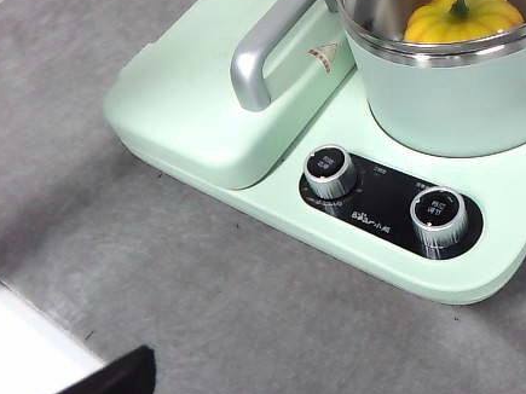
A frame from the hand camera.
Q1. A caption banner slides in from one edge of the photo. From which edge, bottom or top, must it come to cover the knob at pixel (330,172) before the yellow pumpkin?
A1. Bottom.

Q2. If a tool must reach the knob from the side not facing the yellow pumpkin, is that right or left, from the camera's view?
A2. Left.

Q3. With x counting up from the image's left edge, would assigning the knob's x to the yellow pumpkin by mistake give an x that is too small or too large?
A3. Too small.

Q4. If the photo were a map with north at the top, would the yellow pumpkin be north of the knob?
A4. Yes.

